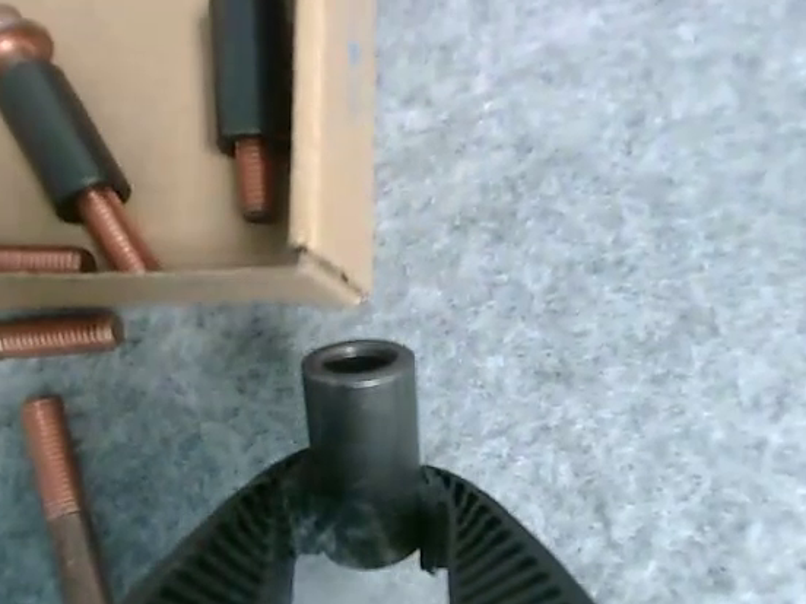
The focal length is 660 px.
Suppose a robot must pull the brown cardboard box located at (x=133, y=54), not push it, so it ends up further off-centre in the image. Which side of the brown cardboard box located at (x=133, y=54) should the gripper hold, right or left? left
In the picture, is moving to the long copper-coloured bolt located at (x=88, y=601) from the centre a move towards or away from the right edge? away from
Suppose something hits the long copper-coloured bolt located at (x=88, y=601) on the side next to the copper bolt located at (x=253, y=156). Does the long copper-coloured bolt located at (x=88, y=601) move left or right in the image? left
